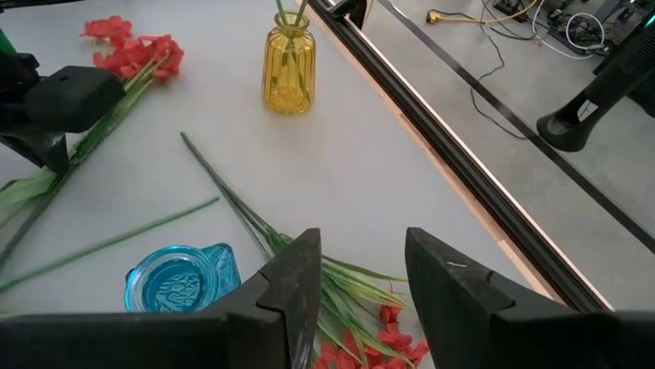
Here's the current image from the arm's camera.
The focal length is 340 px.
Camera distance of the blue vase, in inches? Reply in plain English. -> The blue vase sits about 7.2 inches away.
